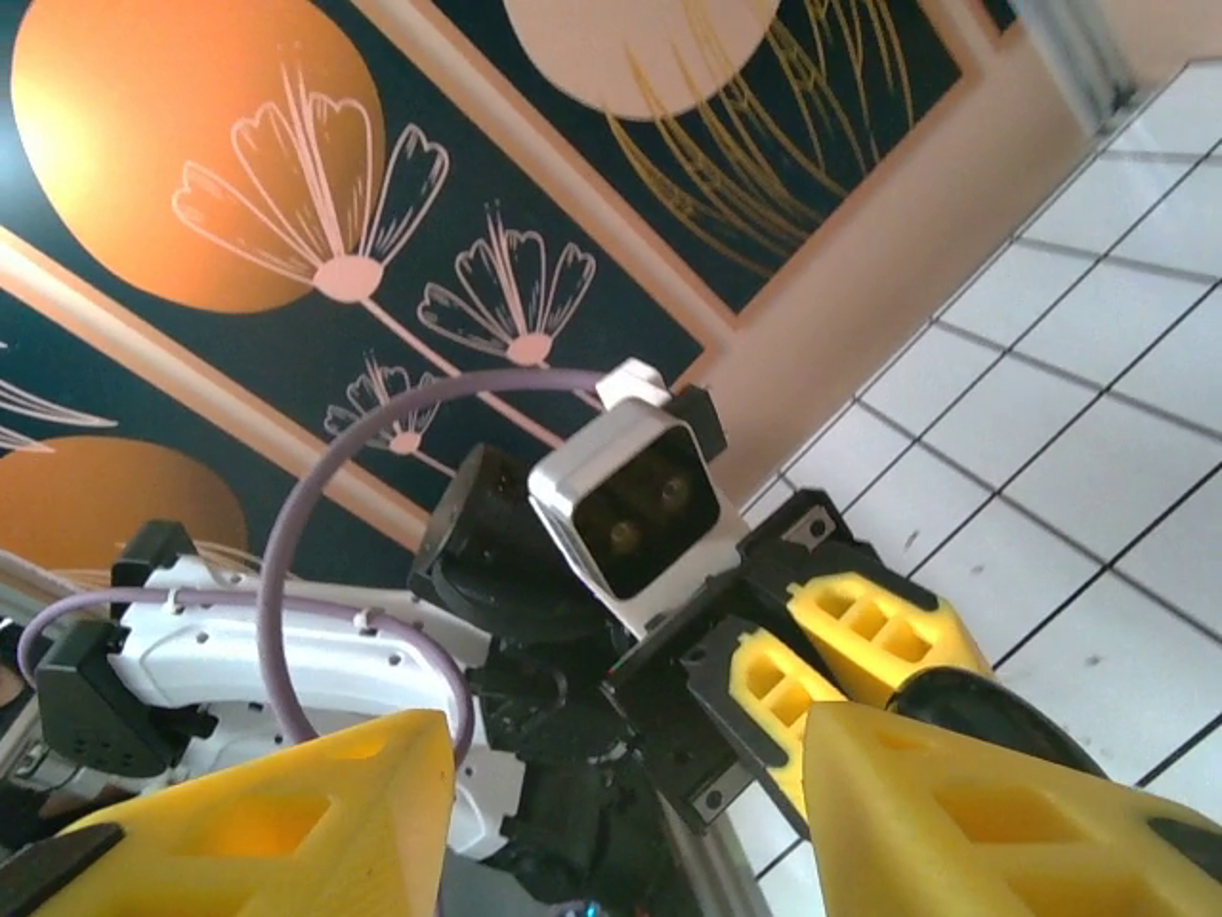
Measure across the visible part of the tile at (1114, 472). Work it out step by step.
Physical size ≈ 9.4 cm
Opposite edges: (1055, 528), (1166, 423)
Size in pixels = √((1166 − 1055)² + (528 − 423)²) = 153 px
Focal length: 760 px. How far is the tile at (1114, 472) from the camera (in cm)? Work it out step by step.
Depth = focal length × physical size ÷ size in pixels = 760 × 9.4 ÷ 153 = 46.7 cm
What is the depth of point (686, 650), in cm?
21.9
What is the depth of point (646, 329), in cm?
73.3
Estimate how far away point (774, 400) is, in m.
0.789
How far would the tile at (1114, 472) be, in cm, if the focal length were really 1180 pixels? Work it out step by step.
Depth = focal length × physical size ÷ size in pixels = 1180 × 9.4 ÷ 153 = 72.5 cm
